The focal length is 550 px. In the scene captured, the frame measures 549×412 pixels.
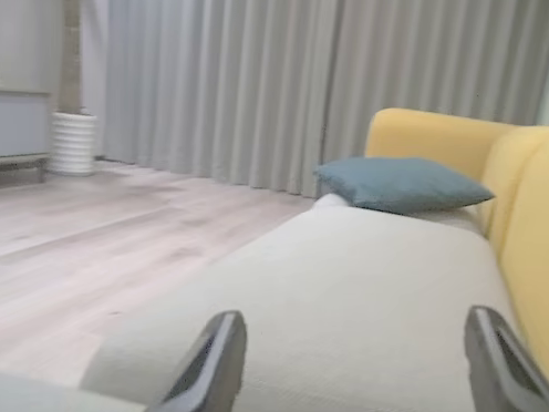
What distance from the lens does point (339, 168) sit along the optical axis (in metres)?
1.876

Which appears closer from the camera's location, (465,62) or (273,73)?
(465,62)

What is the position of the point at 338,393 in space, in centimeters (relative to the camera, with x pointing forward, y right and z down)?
(57.0, 6.8, 20.4)

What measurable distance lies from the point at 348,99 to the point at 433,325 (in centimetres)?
317.6

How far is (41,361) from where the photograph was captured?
1.265 metres

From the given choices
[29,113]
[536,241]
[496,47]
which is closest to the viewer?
[536,241]

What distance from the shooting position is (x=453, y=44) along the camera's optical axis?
3.521 metres

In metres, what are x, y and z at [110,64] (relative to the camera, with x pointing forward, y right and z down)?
(4.242, -1.151, -0.986)

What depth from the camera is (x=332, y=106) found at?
381.3 centimetres

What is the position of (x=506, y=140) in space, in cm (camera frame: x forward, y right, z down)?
(216.7, 93.9, -27.2)

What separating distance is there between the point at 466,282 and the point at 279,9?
125.39 inches

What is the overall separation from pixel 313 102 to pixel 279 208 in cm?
87.6

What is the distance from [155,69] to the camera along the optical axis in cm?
414.6

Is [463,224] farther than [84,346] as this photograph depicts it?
Yes

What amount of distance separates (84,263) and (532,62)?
9.484 feet

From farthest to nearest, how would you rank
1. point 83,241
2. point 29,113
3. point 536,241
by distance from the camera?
point 29,113, point 83,241, point 536,241

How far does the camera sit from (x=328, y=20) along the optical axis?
3721 mm

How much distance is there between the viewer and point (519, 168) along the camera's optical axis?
4.969 feet

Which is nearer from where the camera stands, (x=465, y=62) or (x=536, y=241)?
(x=536, y=241)

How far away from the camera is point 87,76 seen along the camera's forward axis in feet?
13.171

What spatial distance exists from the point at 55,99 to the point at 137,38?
794 mm

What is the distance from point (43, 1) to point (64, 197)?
4.372 feet

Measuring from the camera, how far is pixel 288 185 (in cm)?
394.3
